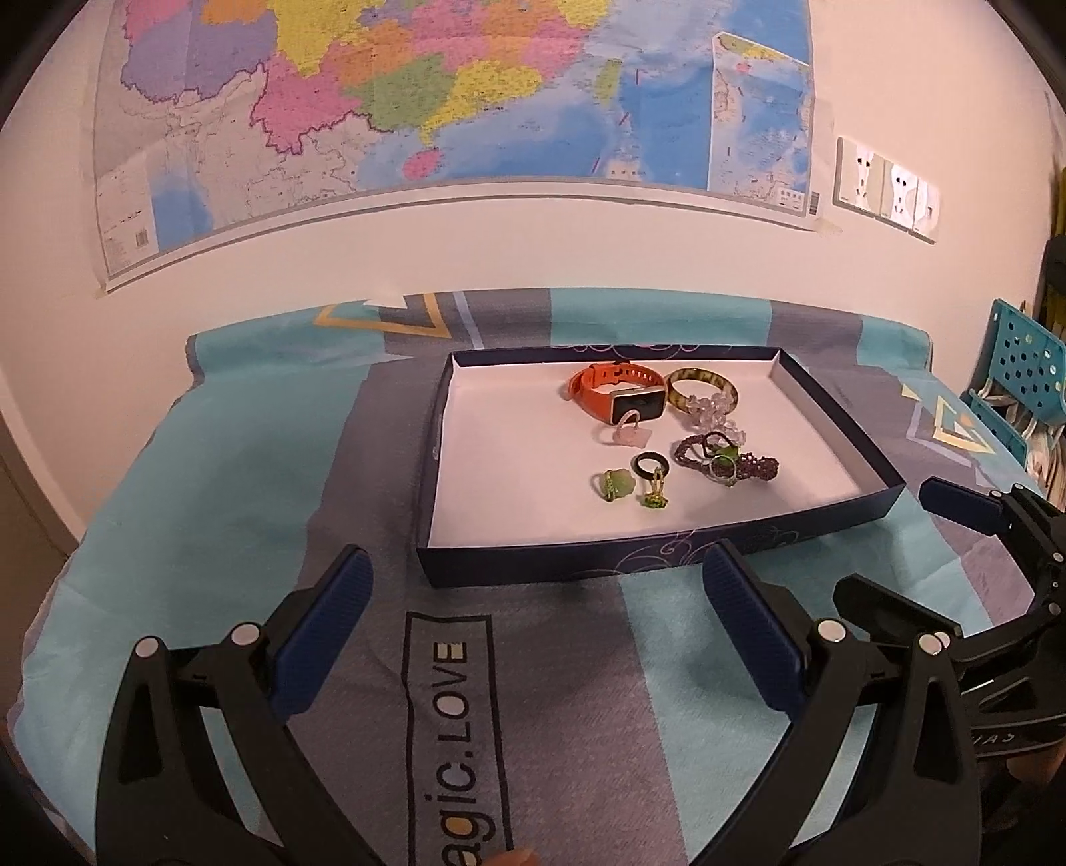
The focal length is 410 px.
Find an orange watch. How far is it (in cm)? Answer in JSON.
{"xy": [645, 398], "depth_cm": 27.5}
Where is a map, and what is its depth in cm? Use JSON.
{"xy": [641, 106], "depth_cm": 28.5}
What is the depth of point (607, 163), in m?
0.32
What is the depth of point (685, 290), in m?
0.40
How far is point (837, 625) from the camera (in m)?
0.06
